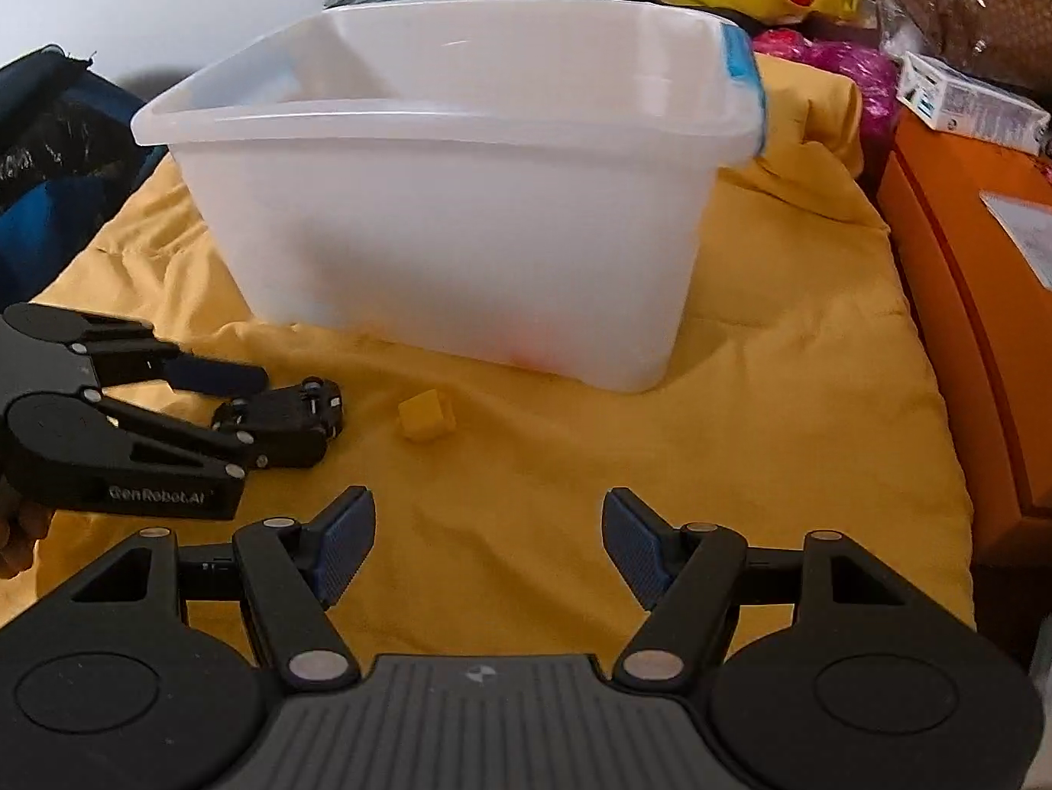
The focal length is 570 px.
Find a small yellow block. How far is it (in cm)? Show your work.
Position in the image: (428, 416)
Edge pixels: (398, 427), (452, 407)
Span in pixels = √((452 − 398)² + (427 − 407)²) = 58 px
Physical span ≈ 2.5 cm
Distance from the camera = focal length × physical span ÷ span in pixels = 570 × 2.5 ÷ 58 = 24.6 cm
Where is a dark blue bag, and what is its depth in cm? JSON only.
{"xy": [39, 158], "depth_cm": 77.7}
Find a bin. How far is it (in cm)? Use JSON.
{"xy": [467, 235], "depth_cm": 21.8}
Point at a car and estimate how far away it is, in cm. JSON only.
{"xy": [291, 422], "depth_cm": 24.3}
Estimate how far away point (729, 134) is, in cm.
14.6
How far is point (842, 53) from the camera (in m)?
0.37
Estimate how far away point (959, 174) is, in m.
0.23
